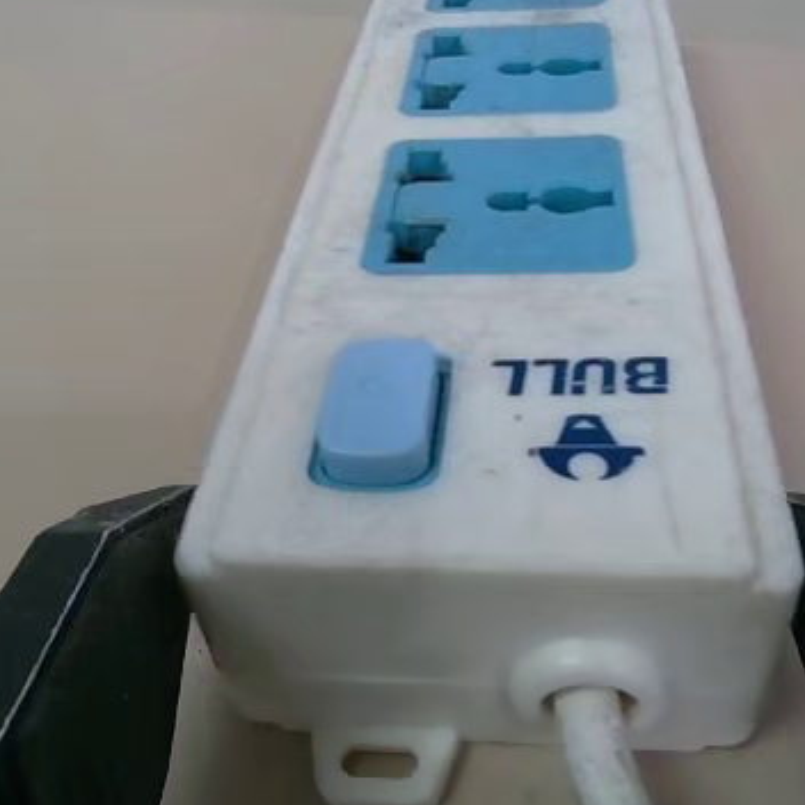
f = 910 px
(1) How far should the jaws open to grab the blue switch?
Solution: About 1.1 centimetres.
